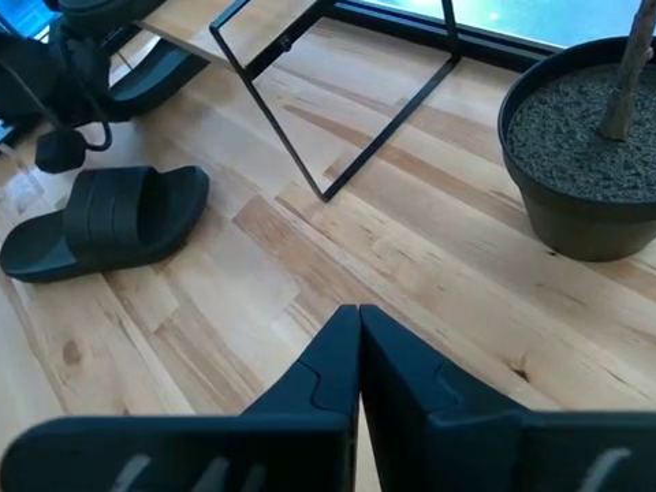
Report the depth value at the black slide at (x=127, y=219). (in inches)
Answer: Around 16.5 inches
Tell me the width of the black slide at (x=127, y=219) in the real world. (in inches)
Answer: Around 4.0 inches
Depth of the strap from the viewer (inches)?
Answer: Around 16.6 inches
